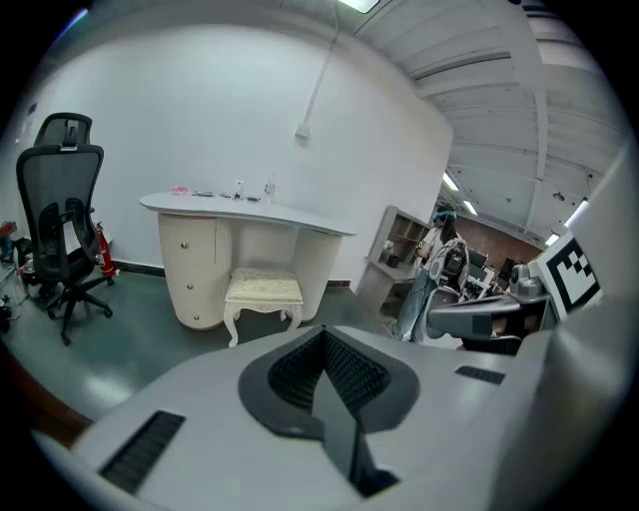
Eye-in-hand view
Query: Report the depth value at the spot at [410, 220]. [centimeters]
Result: That's 164.0cm.
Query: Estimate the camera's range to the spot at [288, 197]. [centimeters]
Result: Looks like 112.8cm.
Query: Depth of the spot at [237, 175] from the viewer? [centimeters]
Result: Looks like 90.5cm.
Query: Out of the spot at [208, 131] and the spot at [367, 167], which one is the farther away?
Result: I think the spot at [367, 167].
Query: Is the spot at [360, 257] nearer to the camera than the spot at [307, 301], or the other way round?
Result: The spot at [307, 301] is closest.
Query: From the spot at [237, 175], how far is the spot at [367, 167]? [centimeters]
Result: It comes to 112.7cm.
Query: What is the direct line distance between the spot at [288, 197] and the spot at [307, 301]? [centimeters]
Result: Looks like 81.6cm.
